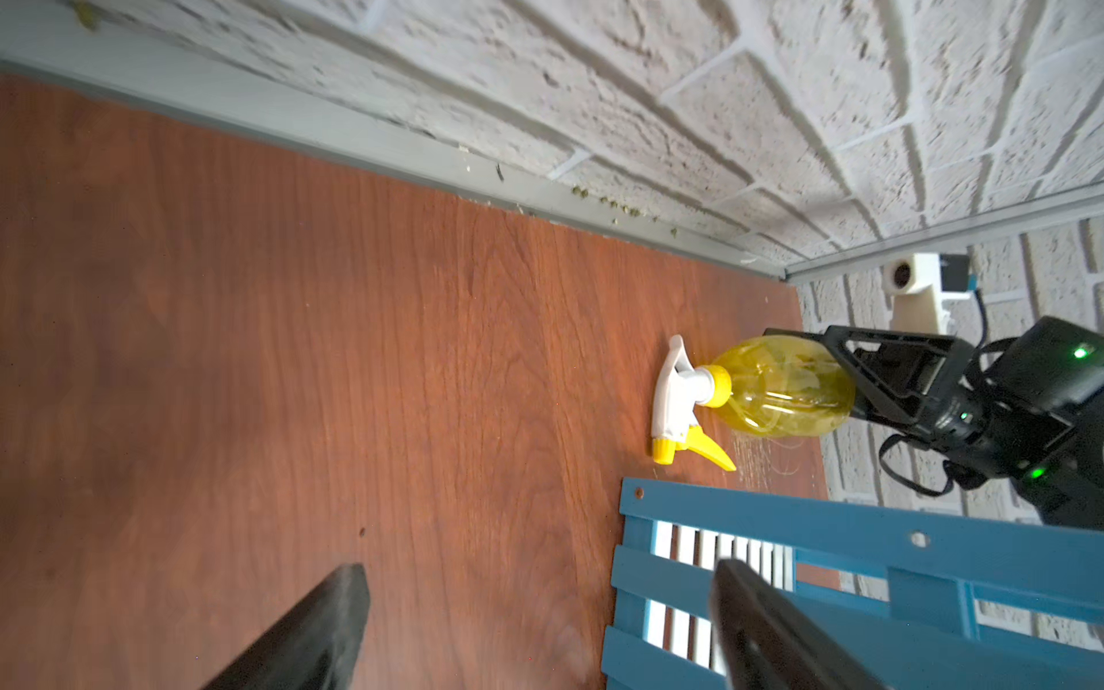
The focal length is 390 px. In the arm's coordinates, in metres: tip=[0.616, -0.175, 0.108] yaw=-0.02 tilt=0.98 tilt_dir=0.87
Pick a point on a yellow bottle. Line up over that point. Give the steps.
Yellow bottle: pixel (776, 386)
Spot straight below the gripper: (400, 529)
Error right in the image ≈ 0.286 m
Error up in the image ≈ 0.077 m
Image right, in the arm's axes = (cos(yaw), sin(yaw)) = (cos(-0.02), sin(-0.02)) = (1.000, -0.020)
Image up, in the arm's axes = (-sin(yaw), cos(yaw)) = (0.020, 1.000)
Move = error right × image right + error up × image up = 0.286 × (1.000, -0.020) + 0.077 × (0.020, 1.000) = (0.288, 0.071) m
Goal = tip + move = (0.616, -0.175) + (0.288, 0.071) = (0.904, -0.104) m
Length of the move = √(0.288² + 0.071²) = 0.297 m
Already lined up (within 0.02 m)? 0.297 ≥ 0.02, so no
